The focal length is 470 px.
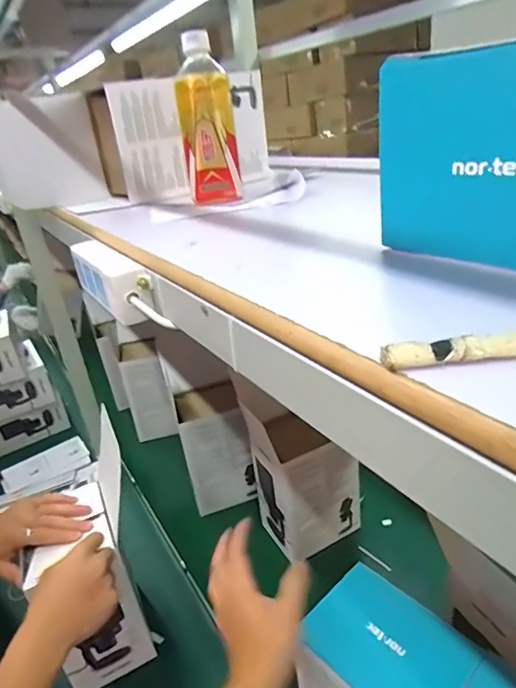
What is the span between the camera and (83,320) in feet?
5.685

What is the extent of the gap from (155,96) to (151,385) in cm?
72.4

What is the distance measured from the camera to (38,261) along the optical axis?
60.06 inches

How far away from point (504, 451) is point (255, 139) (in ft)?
2.196

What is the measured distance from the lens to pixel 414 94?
27.0 centimetres

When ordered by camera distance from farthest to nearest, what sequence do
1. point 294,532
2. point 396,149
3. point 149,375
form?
point 149,375 → point 294,532 → point 396,149

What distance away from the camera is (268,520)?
2.891ft

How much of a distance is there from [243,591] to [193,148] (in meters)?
0.482

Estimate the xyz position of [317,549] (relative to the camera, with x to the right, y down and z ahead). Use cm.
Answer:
(10.6, 36.5, 83.8)

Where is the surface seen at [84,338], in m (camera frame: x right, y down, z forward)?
(-0.632, -0.021, 1.718)

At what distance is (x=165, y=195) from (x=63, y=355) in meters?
1.342

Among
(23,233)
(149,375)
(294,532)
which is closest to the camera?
(294,532)

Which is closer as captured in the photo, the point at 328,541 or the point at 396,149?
the point at 396,149

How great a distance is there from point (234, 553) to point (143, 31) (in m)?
2.172

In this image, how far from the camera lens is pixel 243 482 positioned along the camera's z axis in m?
0.942

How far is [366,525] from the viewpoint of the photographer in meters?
0.895

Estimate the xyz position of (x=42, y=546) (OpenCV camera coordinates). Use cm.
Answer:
(-28.4, 26.7, 62.3)

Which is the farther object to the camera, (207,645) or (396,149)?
(207,645)

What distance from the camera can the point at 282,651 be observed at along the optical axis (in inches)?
15.88

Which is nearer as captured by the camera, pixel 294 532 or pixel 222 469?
pixel 294 532

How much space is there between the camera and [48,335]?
5.798ft

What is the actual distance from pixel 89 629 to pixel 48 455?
709 millimetres

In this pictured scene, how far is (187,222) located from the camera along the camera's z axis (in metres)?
0.513
